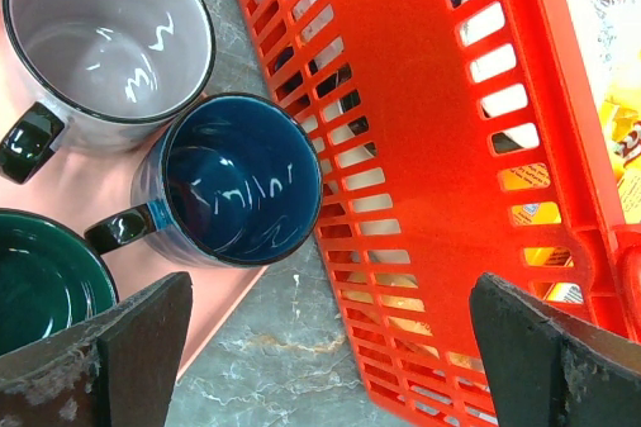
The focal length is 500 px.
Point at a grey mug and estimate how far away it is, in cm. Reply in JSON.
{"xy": [112, 33], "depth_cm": 28.3}
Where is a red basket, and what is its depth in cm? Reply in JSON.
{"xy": [354, 18], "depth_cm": 25.1}
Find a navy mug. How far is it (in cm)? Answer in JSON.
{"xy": [227, 189], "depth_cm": 32.7}
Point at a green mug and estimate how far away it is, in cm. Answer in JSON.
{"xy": [15, 278], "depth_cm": 24.6}
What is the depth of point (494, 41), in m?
0.183
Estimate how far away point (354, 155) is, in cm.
29.2
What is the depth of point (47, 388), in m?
0.077
